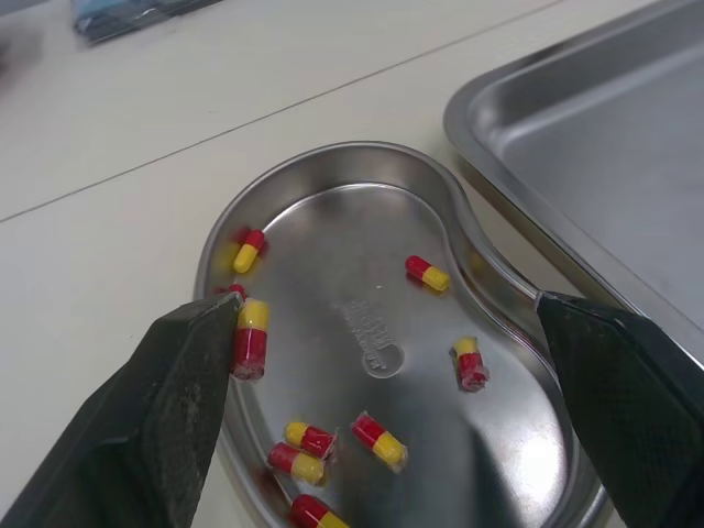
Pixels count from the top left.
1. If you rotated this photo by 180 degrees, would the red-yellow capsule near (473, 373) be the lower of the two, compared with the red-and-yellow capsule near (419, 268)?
No.
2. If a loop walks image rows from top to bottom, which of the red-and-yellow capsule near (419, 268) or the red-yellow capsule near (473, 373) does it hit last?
The red-yellow capsule.
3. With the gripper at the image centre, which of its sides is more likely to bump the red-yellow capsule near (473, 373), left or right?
Right.
